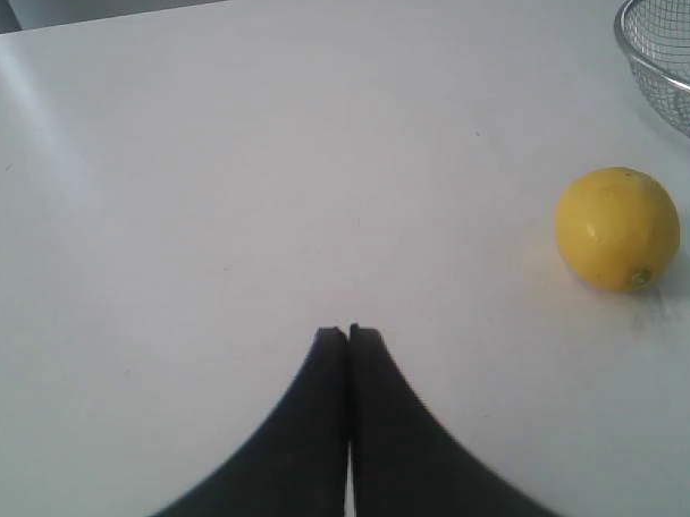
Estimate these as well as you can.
Q: How far in the gripper's pointing direction does the lemon lie beyond the fingertips?
A: about 13.6cm
Q: I need to center on the lemon. Shift left or right?
A: right
